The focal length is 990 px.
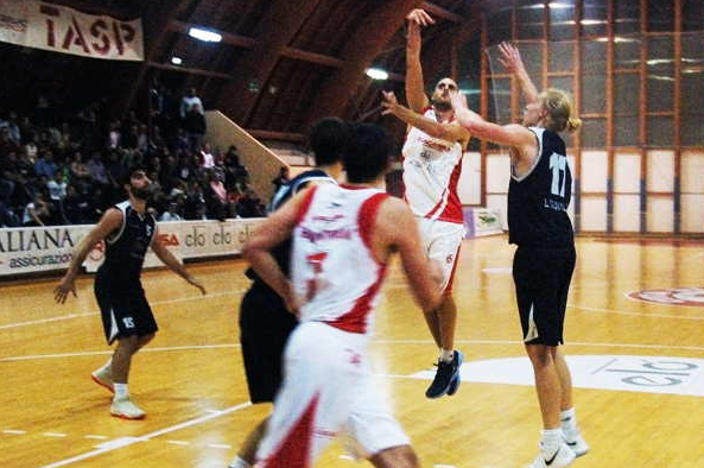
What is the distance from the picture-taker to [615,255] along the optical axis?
22842 millimetres

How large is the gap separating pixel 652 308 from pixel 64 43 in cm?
1634

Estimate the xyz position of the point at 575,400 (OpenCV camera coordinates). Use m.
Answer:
(1.70, 1.27, 7.43)

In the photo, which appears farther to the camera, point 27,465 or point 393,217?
point 27,465

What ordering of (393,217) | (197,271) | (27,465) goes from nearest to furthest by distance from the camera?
(393,217), (27,465), (197,271)

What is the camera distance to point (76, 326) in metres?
12.3

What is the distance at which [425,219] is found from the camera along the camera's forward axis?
6724mm

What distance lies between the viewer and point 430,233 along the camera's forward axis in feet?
21.8

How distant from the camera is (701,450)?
5.91 m

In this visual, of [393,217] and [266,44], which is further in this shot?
[266,44]

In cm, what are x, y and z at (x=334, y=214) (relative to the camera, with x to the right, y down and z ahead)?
(-6, -7, 354)

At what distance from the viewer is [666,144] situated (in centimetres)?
3143

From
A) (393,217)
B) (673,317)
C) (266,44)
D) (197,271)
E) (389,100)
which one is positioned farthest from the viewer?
(266,44)

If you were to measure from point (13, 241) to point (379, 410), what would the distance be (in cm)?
1517

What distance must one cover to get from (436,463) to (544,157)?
192cm

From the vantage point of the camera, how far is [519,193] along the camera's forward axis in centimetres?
537

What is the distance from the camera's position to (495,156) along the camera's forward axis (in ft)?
111

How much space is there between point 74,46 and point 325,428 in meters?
22.3

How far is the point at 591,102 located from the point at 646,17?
3.24 metres

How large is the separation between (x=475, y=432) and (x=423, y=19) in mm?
2720

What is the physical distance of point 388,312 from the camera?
12934 mm

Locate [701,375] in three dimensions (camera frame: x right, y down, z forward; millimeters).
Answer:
(3000, 1222, 8290)

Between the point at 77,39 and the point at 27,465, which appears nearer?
the point at 27,465
